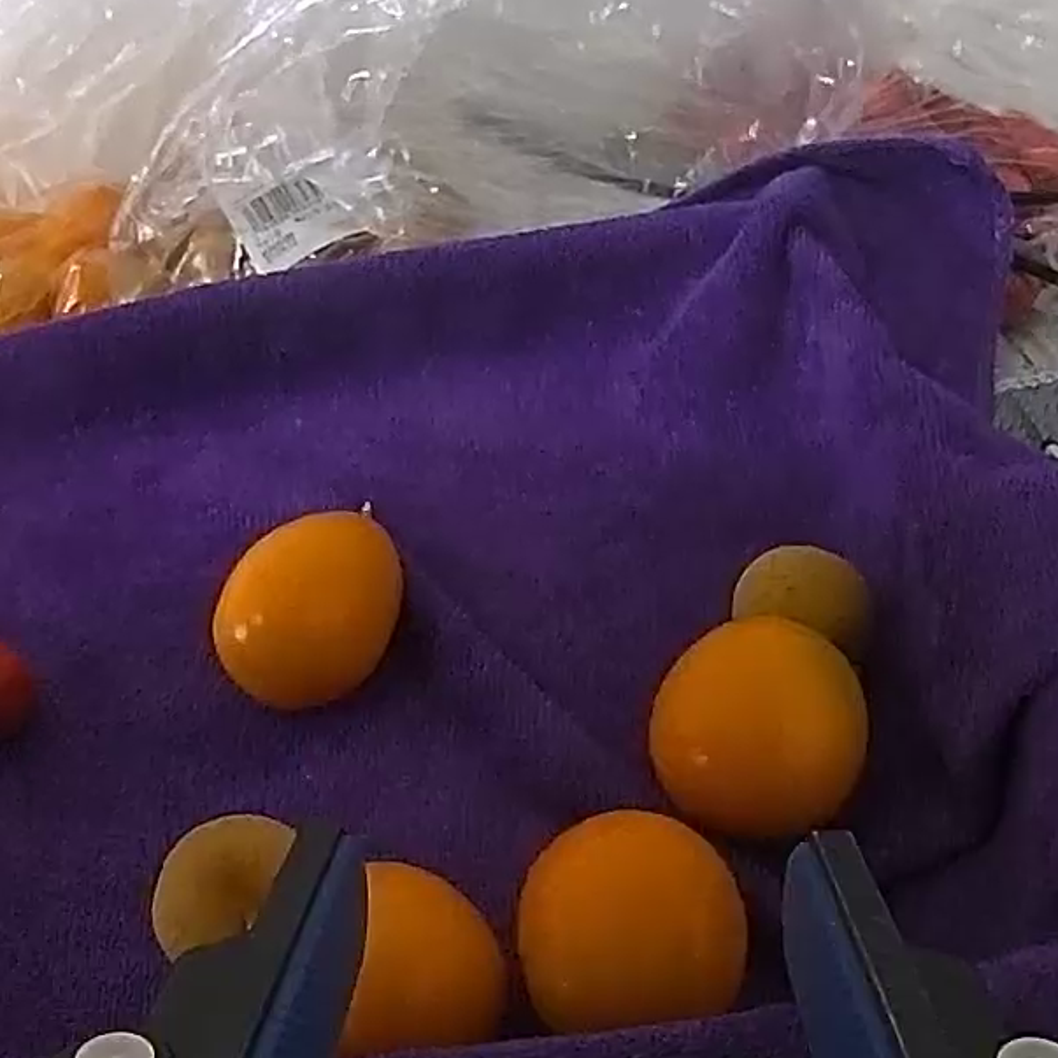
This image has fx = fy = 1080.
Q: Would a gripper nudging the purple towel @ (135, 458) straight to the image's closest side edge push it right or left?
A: left
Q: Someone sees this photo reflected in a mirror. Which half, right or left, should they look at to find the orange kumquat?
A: right
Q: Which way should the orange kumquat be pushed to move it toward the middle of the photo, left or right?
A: right
